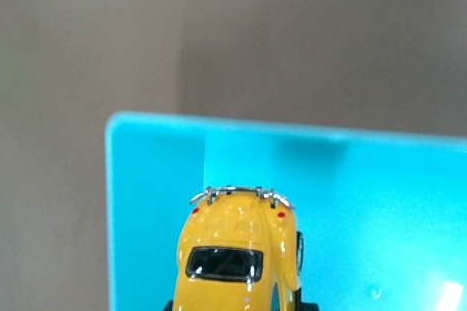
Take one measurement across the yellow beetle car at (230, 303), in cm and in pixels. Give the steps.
Physical size ≈ 4.4 cm
Edges: (173, 303), (297, 305)
Size in the image = √((297 - 173)² + (305 - 303)²) = 124 px
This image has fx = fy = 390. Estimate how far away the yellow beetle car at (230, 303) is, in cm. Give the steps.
Depth = focal length · physical size / size in the image = 390 · 4.4 / 124 = 13.8 cm
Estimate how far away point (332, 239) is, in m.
0.296
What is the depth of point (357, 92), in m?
0.276
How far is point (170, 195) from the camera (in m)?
0.276
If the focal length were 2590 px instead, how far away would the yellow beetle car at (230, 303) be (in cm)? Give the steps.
Depth = focal length · physical size / size in the image = 2590 · 4.4 / 124 = 91.9 cm
